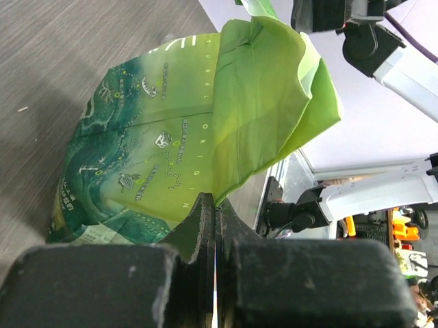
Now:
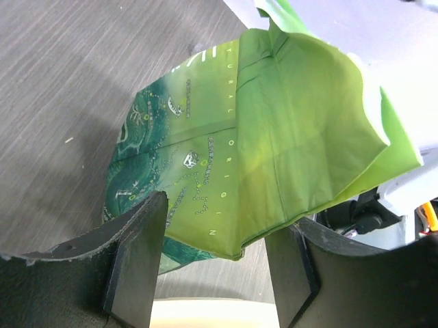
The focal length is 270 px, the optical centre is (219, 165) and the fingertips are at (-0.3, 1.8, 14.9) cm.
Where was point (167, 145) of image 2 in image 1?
[138, 124]
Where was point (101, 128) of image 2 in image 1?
[61, 101]
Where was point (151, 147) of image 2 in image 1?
[121, 125]
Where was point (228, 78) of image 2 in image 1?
[206, 67]
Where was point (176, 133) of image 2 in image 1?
[149, 113]
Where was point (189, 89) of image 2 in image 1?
[166, 72]
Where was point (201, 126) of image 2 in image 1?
[176, 109]
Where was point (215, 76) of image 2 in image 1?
[193, 64]
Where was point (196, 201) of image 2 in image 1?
[169, 178]
